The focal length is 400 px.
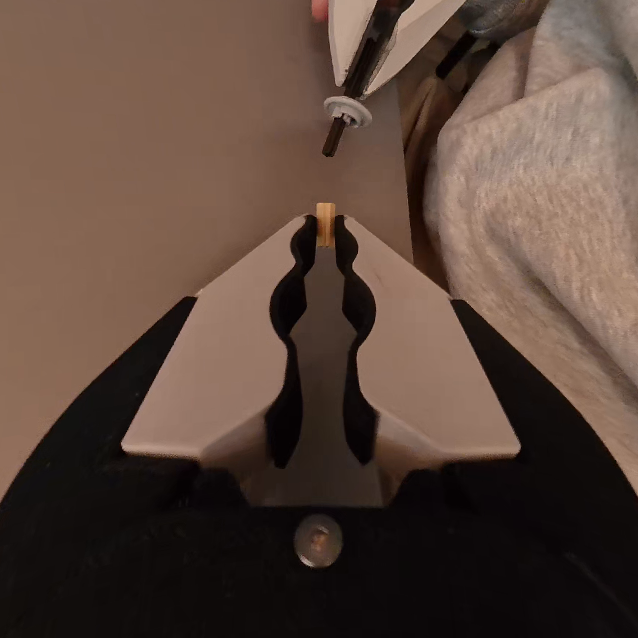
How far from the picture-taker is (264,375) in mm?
79

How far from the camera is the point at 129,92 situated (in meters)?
0.161

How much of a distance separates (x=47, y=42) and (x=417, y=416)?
19.8 cm

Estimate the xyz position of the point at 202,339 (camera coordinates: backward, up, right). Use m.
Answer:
(-0.087, -0.004, -0.025)

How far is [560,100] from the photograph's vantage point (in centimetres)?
17.4

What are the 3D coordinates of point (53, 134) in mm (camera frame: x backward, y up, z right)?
(-145, 70, -100)

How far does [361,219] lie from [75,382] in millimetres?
136

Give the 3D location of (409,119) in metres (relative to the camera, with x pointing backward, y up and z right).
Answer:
(-0.234, 0.125, 0.056)

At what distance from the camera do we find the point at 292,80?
20.0 cm

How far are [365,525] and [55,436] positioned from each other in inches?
2.03

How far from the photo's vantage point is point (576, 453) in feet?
0.220

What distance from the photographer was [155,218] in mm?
153

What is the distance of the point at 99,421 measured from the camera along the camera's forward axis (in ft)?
0.237

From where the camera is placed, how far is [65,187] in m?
0.142

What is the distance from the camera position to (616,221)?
0.543 feet

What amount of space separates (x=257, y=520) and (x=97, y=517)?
0.023 metres
